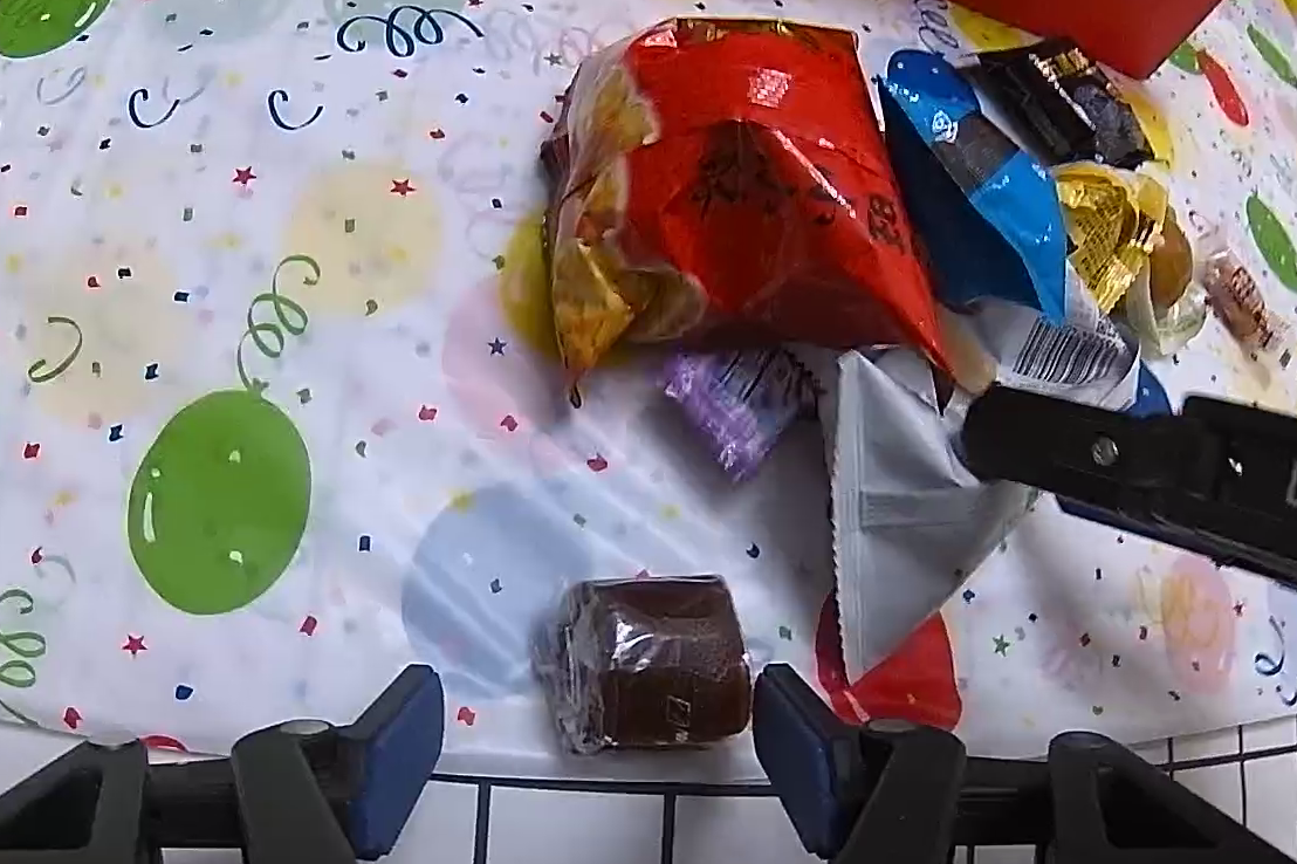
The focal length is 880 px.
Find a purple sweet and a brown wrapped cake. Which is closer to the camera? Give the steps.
Purple sweet: at (736, 396), depth ≈ 19.0 cm
Brown wrapped cake: at (642, 678), depth ≈ 14.7 cm
Compare the depths: 14.7 < 19.0
Closer to the camera: brown wrapped cake
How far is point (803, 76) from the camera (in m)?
0.164
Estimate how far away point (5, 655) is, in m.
0.150
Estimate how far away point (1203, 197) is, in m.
0.301
